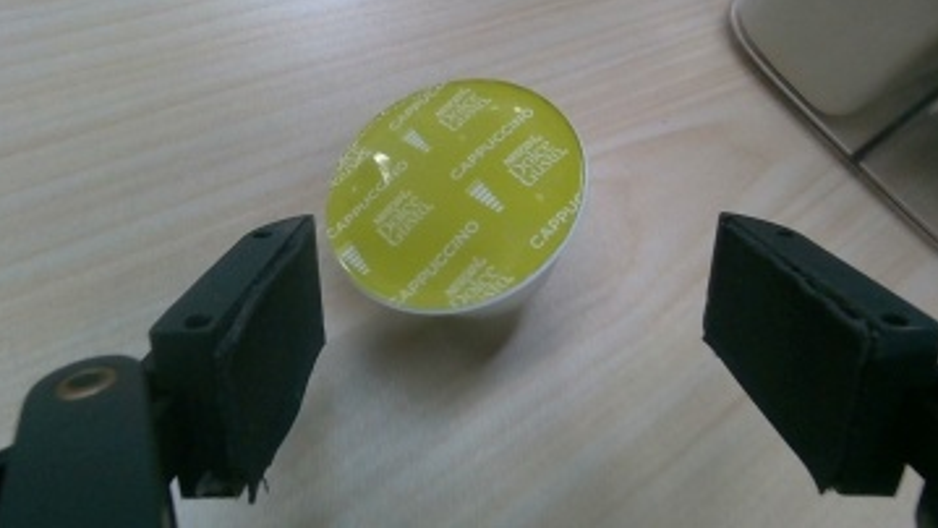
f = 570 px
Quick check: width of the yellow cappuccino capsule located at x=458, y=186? 53 mm
